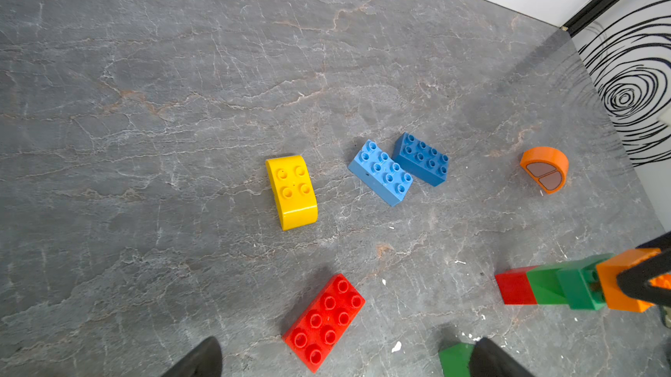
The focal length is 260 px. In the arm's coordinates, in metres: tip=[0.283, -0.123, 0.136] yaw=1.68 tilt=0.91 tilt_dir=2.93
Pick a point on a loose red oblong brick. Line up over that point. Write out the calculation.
Loose red oblong brick: at (324, 321)
Where the gripper would land: (289, 326)
Gap right in the image ≈ 0.026 m
Gap up in the image ≈ 0.003 m
Image right, in the arm's axes = (cos(yaw), sin(yaw)) = (cos(1.68), sin(1.68)) = (-0.109, 0.994)
Image up, in the arm's axes = (-sin(yaw), cos(yaw)) = (-0.994, -0.109)
Move = gap right × image right + gap up × image up = 0.026 × (-0.109, 0.994) + 0.003 × (-0.994, -0.109) = (-0.006, 0.026) m
Goal = tip + move = (0.283, -0.123) + (-0.006, 0.026) = (0.277, -0.097) m
Distance to move = √((-0.006)² + 0.026²) = 0.027 m
Already lined up (within 0.02 m)? 0.027 ≥ 0.02, so no
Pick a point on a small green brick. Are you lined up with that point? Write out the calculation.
Small green brick: at (455, 370)
Where the gripper would land: (289, 326)
Gap right in the image ≈ 0.148 m
Gap up in the image ≈ -0.036 m
Image right, in the arm's axes = (cos(yaw), sin(yaw)) = (cos(1.68), sin(1.68)) = (-0.109, 0.994)
Image up, in the arm's axes = (-sin(yaw), cos(yaw)) = (-0.994, -0.109)
Move = gap right × image right + gap up × image up = 0.148 × (-0.109, 0.994) + (-0.036) × (-0.994, -0.109) = (0.020, 0.151) m
Goal = tip + move = (0.283, -0.123) + (0.020, 0.151) = (0.303, 0.028) m
Distance to move = √(0.020² + 0.151²) = 0.152 m
Lined up (within 0.02 m)? 0.152 ≥ 0.02, so no
